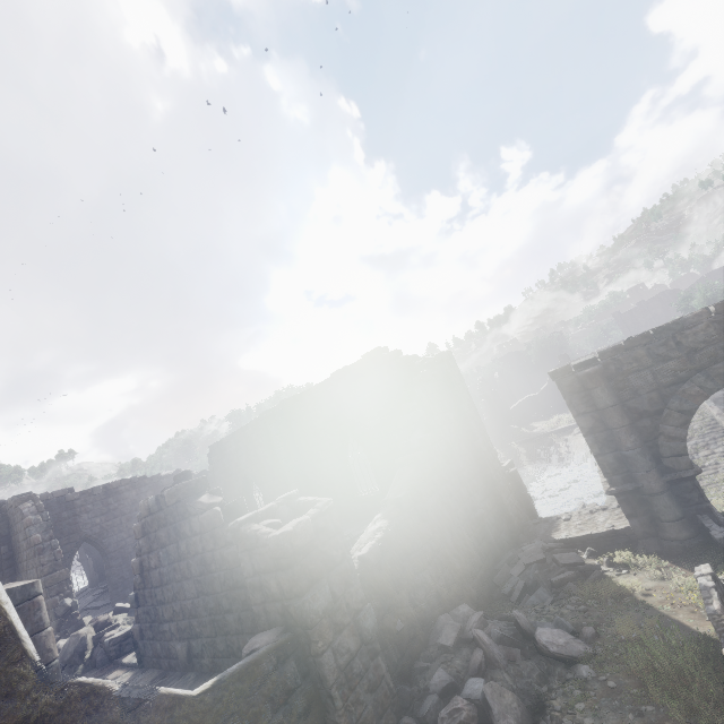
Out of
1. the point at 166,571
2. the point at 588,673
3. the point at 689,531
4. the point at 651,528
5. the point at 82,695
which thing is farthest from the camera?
the point at 651,528

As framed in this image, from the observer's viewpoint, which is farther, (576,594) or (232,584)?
(576,594)

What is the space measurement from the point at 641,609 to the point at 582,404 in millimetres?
5166

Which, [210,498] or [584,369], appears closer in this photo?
[210,498]

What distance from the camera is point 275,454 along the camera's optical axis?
20531 mm

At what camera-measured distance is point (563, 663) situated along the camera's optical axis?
659 centimetres

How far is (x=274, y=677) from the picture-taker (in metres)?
5.14

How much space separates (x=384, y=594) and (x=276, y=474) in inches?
561

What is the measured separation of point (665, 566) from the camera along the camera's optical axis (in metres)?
9.13

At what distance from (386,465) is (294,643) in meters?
10.9

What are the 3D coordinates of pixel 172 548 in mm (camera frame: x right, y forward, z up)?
(-4404, 8414, -4325)

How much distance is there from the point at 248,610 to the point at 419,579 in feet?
12.3

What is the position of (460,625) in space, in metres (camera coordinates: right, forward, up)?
(2.06, 7.54, -5.47)

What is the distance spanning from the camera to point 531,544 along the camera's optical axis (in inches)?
458

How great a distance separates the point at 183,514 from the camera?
8109mm

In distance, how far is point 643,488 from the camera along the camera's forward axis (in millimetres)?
10055

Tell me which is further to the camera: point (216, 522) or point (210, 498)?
point (210, 498)

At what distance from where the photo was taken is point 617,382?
34.3 feet

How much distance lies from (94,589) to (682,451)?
109 feet

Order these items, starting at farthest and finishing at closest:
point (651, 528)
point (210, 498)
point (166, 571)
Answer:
point (651, 528)
point (166, 571)
point (210, 498)

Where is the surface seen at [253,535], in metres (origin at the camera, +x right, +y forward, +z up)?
(-1.86, 6.23, -2.99)

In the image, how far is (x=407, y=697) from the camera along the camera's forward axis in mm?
6562

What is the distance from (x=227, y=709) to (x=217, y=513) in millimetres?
3431
